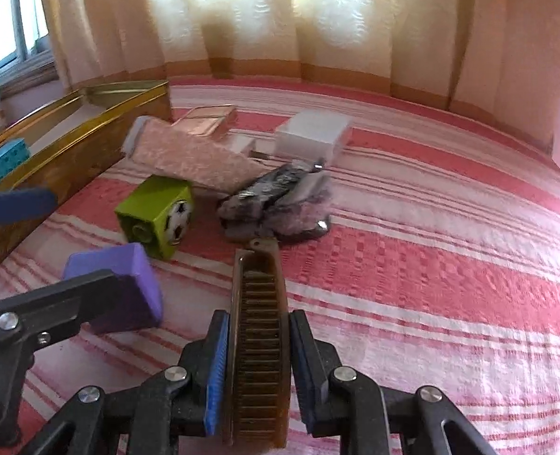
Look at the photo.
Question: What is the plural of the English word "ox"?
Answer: Oxen

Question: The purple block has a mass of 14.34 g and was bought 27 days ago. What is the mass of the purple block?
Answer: 14.34 g

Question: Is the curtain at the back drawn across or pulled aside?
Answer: It is drawn across most of the background, with a bit of window showing at the left.

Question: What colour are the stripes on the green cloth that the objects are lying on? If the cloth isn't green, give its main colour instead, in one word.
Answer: Red

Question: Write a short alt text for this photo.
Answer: A robot gripper reaches around a ribbed brown object on striped cloth, with a small pile of assorted items behind it.

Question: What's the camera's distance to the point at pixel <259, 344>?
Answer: About 10.6 cm

